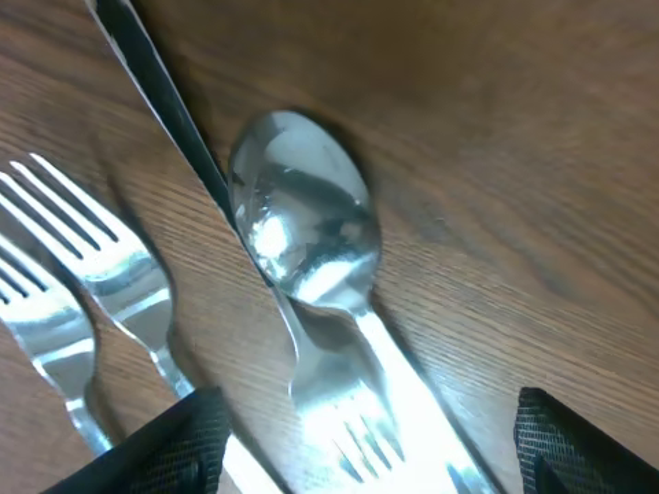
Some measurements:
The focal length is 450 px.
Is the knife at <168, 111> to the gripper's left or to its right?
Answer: left
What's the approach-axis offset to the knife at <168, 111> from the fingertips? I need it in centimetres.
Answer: 7.6 cm
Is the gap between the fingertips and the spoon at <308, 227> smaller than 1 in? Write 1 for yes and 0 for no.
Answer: 0
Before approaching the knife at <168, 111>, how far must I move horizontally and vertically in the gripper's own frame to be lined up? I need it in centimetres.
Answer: left: 6.5 cm / up: 5.1 cm
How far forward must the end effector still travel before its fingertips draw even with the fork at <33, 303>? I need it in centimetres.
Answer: 5.7 cm
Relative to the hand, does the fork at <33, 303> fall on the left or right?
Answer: left
